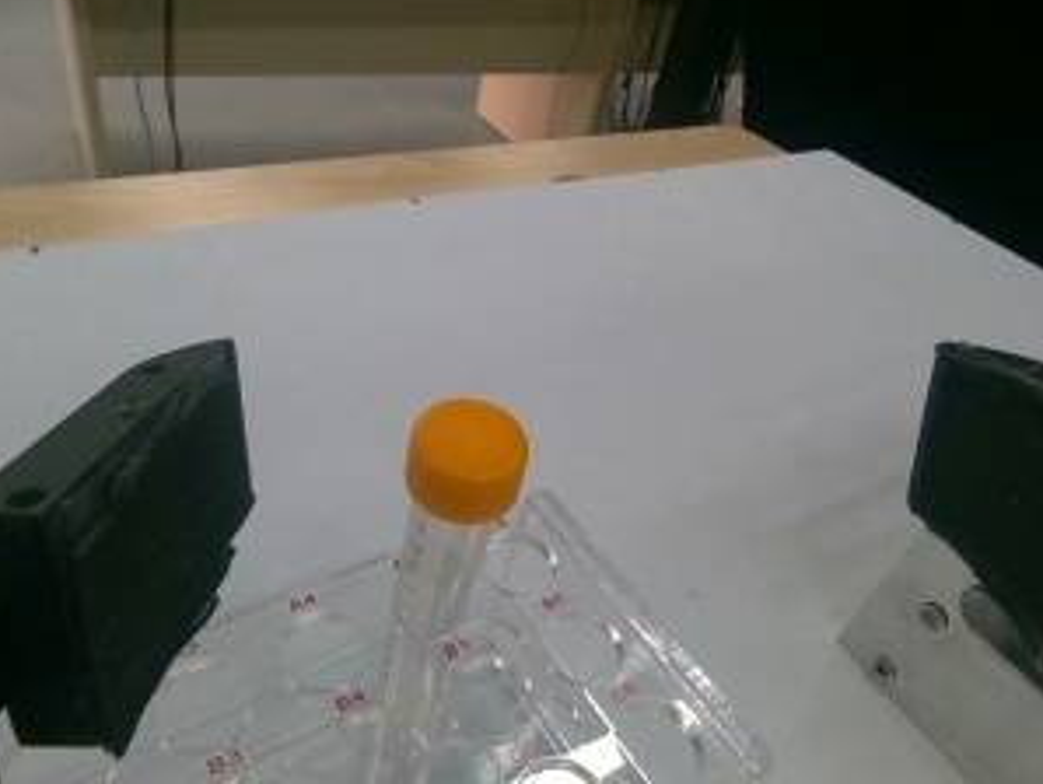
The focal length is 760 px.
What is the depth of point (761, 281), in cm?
44.9
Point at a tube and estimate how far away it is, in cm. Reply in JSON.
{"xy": [463, 456], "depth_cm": 12.9}
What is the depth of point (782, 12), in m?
1.41
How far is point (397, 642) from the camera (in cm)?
15.3
